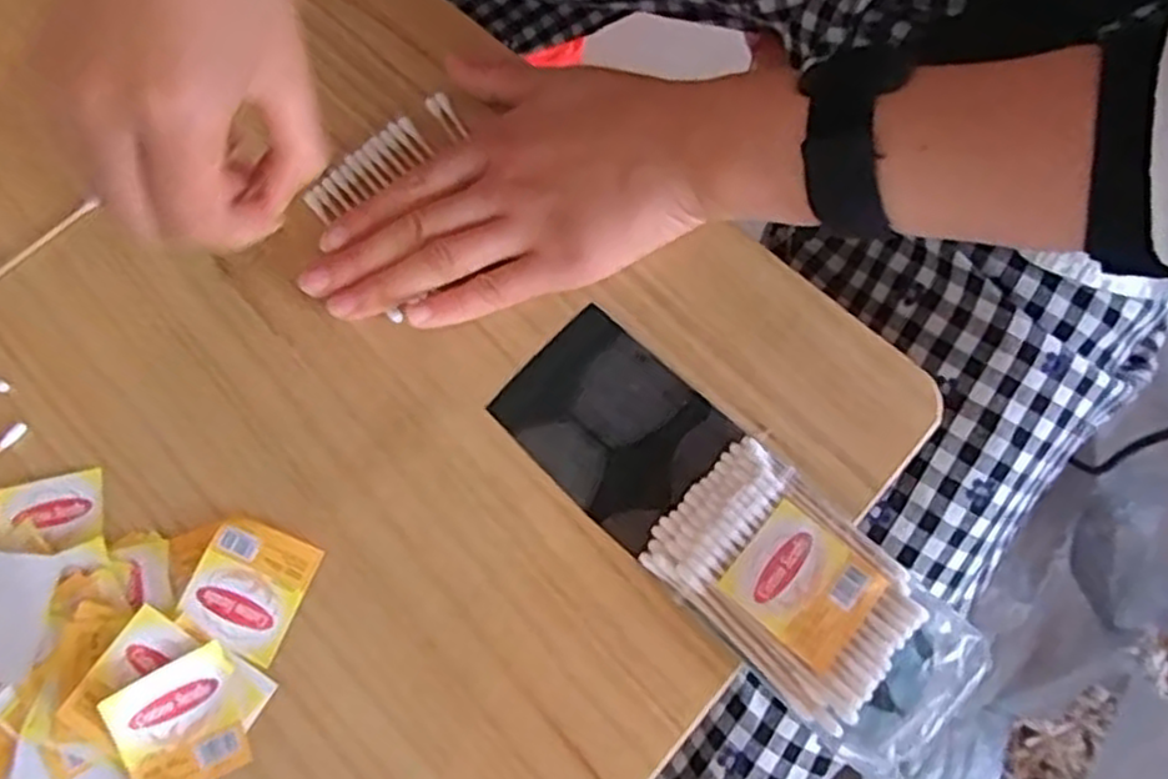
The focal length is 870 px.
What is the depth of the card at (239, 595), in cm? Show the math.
Edge pixels: (172, 541), (301, 604)
Actual span ~ 5.2 cm
Apparent span = sqrt((301 - 172)**2 + (604 - 541)**2) = 144 px
Distance = focal length * actual span / apparent span = 870 * 5.2 / 144 = 31.4 cm
